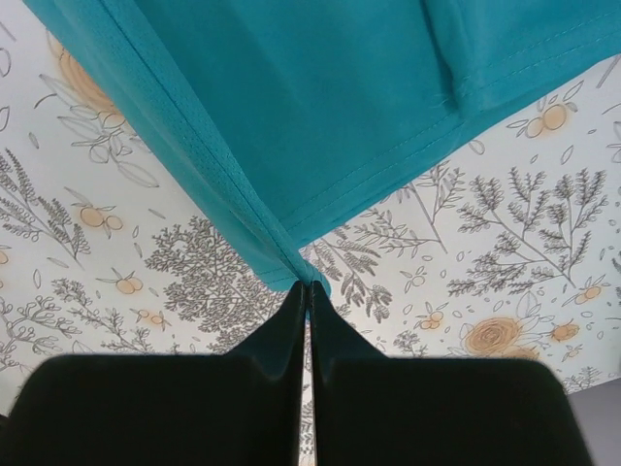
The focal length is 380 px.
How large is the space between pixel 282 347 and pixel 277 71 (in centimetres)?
12.3

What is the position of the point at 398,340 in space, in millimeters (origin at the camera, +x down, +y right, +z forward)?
(72, 61, 265)

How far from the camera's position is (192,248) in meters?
0.210

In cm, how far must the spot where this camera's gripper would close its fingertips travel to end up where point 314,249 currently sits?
6.9

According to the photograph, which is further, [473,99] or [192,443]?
[473,99]

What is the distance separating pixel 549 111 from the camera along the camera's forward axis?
0.599 feet

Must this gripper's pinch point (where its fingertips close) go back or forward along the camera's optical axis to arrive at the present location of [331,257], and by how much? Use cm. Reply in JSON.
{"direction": "forward", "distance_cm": 7.2}

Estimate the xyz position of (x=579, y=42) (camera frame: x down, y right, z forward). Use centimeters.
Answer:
(-8.0, 11.0, 15.5)

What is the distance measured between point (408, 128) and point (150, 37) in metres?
0.114

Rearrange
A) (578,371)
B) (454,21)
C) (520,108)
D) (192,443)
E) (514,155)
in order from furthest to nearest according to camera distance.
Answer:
1. (578,371)
2. (514,155)
3. (520,108)
4. (454,21)
5. (192,443)

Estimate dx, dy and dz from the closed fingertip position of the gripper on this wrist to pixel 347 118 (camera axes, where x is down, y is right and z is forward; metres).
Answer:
(-0.073, 0.018, 0.025)

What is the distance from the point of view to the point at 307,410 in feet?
0.164

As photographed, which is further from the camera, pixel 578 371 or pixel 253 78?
pixel 578 371

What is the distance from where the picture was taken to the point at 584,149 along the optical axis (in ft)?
0.640

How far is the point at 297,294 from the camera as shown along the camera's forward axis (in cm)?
12.4

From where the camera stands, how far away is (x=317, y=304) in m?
0.113

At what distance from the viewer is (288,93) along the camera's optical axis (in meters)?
0.166

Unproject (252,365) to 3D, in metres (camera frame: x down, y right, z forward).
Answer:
(0.013, -0.006, 0.039)

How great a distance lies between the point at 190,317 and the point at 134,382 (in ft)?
0.716

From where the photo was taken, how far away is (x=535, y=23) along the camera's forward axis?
6.02 inches

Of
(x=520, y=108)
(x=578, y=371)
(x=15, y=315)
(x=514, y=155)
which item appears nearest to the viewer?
(x=520, y=108)

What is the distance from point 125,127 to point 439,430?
0.596 feet

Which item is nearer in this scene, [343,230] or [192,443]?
[192,443]

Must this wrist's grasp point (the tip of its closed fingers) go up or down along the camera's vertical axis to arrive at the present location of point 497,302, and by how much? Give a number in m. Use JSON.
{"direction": "down", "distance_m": 0.024}

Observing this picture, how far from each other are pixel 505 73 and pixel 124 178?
0.583 ft

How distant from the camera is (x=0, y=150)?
0.172 meters

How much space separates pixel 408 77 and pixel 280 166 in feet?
0.231
